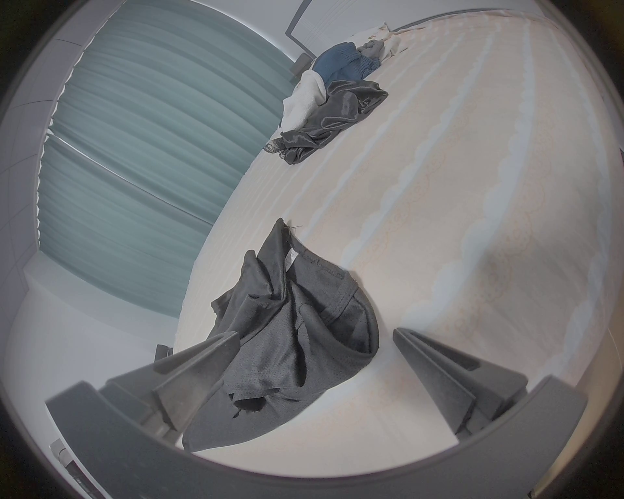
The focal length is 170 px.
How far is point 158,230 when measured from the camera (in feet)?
4.369

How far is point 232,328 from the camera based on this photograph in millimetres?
164

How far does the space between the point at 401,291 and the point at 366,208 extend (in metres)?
0.083

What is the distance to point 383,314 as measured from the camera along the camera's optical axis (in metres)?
0.098

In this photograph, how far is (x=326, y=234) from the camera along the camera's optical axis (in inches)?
6.90

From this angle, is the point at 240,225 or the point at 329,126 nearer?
the point at 329,126

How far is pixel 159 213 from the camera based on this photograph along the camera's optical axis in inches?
49.78

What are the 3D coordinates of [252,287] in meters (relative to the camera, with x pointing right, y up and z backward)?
(-0.081, -0.052, -0.222)

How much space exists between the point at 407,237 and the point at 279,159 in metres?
0.486

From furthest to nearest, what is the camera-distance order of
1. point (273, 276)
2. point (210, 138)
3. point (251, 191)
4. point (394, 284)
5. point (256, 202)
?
point (210, 138) > point (251, 191) > point (256, 202) > point (273, 276) > point (394, 284)

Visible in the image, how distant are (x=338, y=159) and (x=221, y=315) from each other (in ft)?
0.993

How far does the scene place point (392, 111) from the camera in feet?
0.572

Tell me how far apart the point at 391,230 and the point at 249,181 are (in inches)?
31.36

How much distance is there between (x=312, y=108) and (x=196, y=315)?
712mm

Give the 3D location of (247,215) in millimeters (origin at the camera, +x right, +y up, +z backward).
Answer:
(-181, 96, -458)

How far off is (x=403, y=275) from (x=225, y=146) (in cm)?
165.7

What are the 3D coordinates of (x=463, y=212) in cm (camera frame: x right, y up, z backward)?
(9.4, 2.3, -8.1)

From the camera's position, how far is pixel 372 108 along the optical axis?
0.208 meters

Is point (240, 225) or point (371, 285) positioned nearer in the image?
point (371, 285)

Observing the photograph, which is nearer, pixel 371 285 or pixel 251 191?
pixel 371 285

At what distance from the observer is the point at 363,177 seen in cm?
16.7

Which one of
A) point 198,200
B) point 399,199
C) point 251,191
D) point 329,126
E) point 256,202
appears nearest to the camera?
point 399,199

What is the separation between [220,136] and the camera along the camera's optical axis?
1.162 meters
